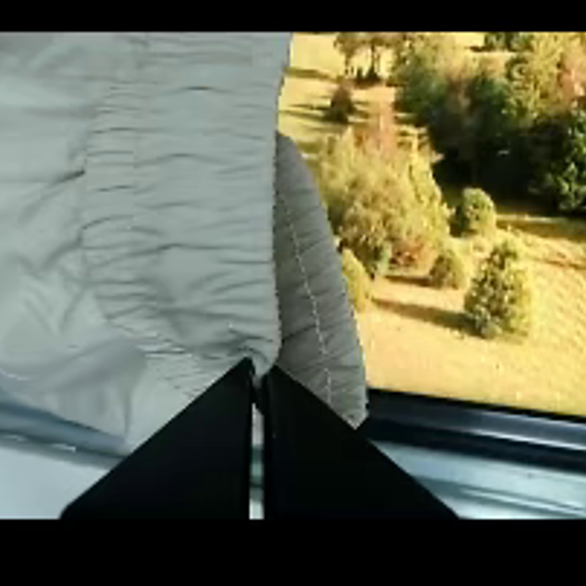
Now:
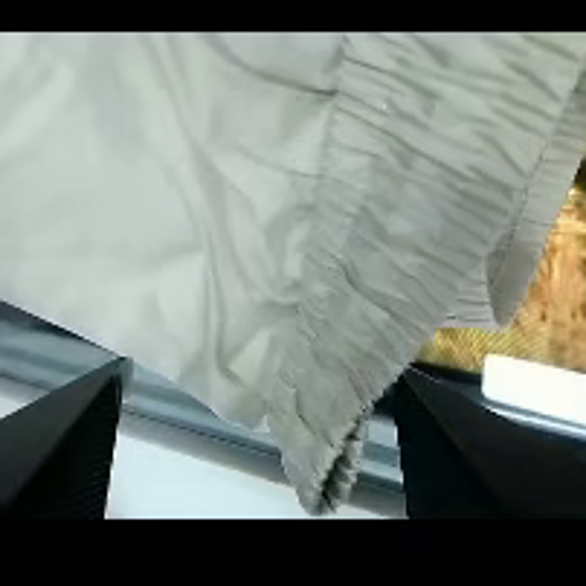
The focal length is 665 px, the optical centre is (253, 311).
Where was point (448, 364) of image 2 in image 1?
[415, 394]
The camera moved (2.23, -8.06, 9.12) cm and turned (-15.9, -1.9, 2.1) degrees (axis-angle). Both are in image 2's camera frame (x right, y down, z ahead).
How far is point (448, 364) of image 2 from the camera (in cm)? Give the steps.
Same point in image 1: (415, 394)
Lens distortion: small
Corrected for the turn = (415, 394) rotated by (15.9, 1.9, -2.1) degrees = (439, 202)
Parallax in y = 202 − 364 = -162 px
Pixels from centre = 202 − 311 = -109 px
Depth = (focal length × move down − pixels from centre × move ahead) / parallax = (665 × (-8.06) − (-109) × 9.12) / (-162) = (-5359.9 − (-994.08)) / (-162) = -4365.82 / (-162) = 26.9 cm
